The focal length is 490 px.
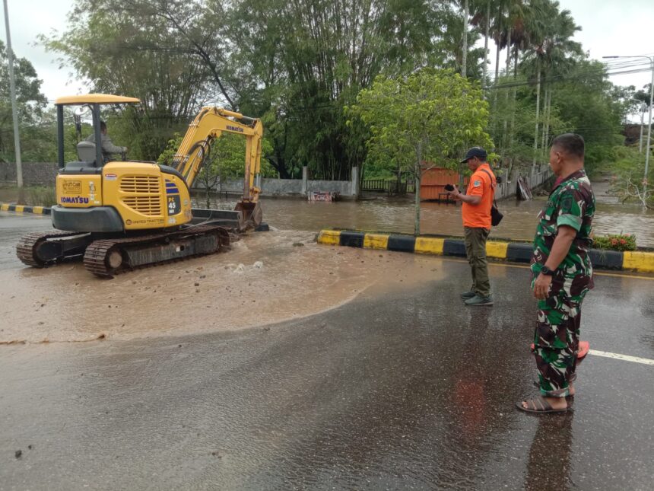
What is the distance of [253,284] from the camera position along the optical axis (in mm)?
6957

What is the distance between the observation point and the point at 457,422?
321 centimetres

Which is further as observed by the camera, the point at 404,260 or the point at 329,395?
the point at 404,260

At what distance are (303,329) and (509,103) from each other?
75.0ft

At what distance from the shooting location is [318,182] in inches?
1061

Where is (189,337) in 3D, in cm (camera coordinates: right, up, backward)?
(-137, -92, -487)

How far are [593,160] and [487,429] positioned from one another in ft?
158

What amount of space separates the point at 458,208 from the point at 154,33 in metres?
17.9

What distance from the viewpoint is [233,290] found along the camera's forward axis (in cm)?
664

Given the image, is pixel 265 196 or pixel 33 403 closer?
pixel 33 403

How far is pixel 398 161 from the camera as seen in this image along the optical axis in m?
10.9

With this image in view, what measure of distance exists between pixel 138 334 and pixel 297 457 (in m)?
2.80

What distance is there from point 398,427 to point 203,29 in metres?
27.0

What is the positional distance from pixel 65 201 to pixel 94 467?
5.96 m

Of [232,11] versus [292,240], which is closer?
[292,240]

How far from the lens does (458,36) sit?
2423cm

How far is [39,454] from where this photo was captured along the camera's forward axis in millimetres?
2891

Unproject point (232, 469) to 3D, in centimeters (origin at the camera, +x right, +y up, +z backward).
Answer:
(-53, -124, -272)

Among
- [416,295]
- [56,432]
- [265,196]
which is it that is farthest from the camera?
[265,196]

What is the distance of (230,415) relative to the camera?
11.0 ft

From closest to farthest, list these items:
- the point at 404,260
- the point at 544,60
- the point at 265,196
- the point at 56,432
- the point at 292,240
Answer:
the point at 56,432 < the point at 404,260 < the point at 292,240 < the point at 265,196 < the point at 544,60

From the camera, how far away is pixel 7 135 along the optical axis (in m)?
37.4

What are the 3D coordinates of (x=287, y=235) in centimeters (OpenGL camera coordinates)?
(-94, 24, -1170)
